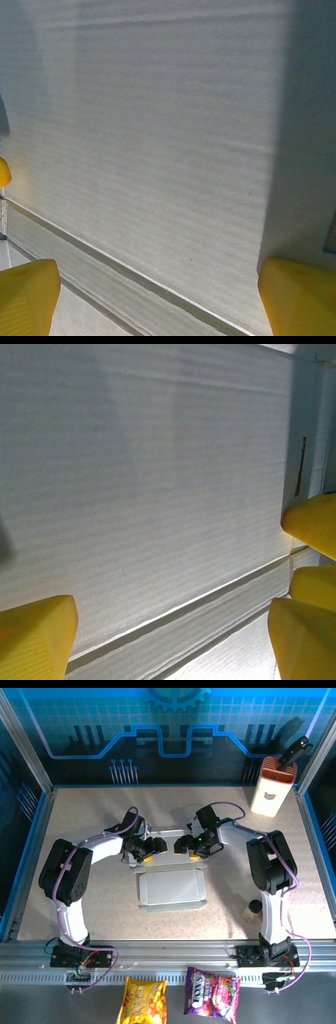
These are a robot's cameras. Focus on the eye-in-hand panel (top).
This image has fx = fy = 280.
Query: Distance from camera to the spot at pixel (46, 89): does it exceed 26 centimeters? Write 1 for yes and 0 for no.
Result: 0
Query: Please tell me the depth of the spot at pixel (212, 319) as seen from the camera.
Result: 11.3 centimeters
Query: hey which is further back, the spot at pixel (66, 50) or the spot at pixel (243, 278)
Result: the spot at pixel (66, 50)
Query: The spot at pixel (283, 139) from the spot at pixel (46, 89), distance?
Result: 11.9 centimeters
